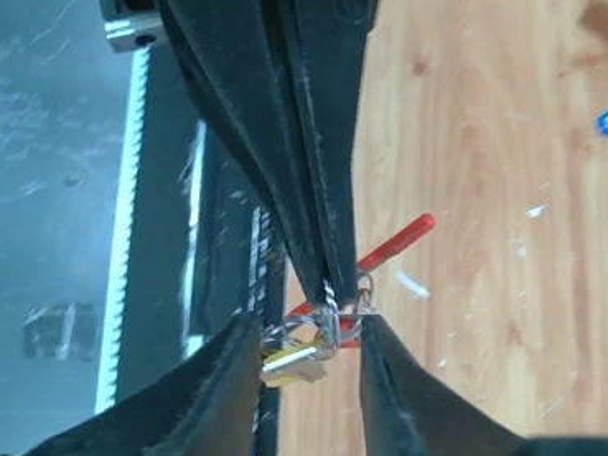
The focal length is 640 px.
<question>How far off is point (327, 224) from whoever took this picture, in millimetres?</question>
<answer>about 161 mm</answer>
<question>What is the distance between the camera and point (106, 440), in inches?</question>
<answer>about 3.0 in</answer>
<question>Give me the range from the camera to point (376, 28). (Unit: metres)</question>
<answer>about 0.619 m</answer>
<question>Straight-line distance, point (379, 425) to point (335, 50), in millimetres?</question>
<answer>about 86 mm</answer>
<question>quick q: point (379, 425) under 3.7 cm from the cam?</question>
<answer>no</answer>
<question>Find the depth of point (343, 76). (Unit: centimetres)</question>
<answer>about 14.4 cm</answer>
